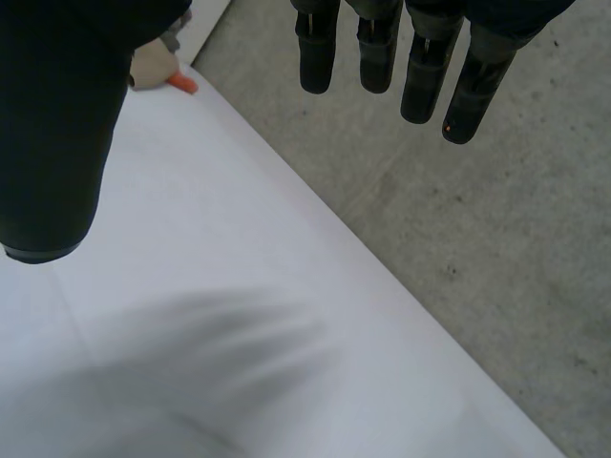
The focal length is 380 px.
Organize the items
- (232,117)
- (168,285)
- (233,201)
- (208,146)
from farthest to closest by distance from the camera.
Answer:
(232,117) > (208,146) > (233,201) > (168,285)

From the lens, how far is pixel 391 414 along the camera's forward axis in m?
0.296

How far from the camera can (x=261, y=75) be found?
0.840 metres

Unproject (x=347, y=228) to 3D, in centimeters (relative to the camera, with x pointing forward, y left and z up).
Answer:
(69.2, -8.4, -0.5)

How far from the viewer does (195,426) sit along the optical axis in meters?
0.177

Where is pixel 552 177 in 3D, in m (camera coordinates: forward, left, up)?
(0.547, -0.367, 0.071)

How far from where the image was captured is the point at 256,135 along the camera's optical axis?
79.9 centimetres

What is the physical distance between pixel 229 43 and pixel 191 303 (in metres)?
0.822

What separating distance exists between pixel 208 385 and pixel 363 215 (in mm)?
529

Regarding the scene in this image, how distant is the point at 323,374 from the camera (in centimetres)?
27.7

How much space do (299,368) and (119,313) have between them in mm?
127

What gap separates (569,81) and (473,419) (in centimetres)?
49.0

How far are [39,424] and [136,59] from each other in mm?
497

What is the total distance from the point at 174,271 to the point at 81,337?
0.086 m

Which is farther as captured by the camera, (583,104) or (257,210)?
(583,104)

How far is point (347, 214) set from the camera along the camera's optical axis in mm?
710

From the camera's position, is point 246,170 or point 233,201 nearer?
point 233,201

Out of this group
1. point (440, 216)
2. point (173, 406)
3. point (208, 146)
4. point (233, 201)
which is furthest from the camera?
point (440, 216)

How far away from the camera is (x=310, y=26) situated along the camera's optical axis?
0.131m

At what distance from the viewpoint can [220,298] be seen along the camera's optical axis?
26.8 centimetres

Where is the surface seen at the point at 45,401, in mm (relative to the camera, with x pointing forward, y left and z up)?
(144, 100, -68)

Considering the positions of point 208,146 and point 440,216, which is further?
point 440,216

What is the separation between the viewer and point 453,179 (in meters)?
0.618
